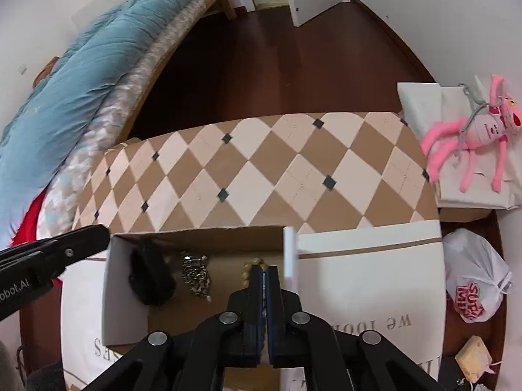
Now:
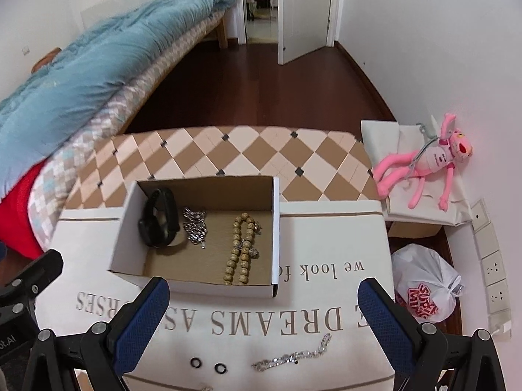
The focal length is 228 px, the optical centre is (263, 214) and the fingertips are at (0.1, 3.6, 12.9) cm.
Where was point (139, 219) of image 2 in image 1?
[129, 275]
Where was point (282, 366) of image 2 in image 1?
out of view
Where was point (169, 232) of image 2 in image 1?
[164, 291]
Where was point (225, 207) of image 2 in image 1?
[231, 249]
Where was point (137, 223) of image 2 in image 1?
[127, 279]
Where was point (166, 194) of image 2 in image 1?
[149, 253]
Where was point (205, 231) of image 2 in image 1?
[209, 282]
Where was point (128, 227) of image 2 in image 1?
[117, 287]
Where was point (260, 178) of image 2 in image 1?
[265, 227]
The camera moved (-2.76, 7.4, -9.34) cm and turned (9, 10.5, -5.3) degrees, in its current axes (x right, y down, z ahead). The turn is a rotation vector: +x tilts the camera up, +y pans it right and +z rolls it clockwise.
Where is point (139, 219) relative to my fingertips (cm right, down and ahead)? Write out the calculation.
Match in image 1: (129, 275)
Lens distortion: too large to triangulate
Estimated depth ≈ 26.0 cm
Right of the camera ≈ -15.7 cm
Down from the camera ≈ 0.6 cm
Offset = (right, down, depth) - fingertips = (-15.7, 0.6, 26.0) - (0.1, 3.6, 12.9) = (-15.8, -3.0, 13.1) cm
Is that point where the fingertips would close? no
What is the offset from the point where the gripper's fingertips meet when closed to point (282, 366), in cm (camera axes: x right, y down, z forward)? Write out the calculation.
Match in image 1: out of view, so can't triangulate
Estimated depth ≈ 21.0 cm
Right of the camera ≈ 2.1 cm
Down from the camera ≈ 16.7 cm
Offset = (right, down, depth) - fingertips = (2.1, 16.7, 21.0) - (0.1, 3.6, 12.9) = (2.0, 13.1, 8.1) cm
Is that point where the fingertips would close? no
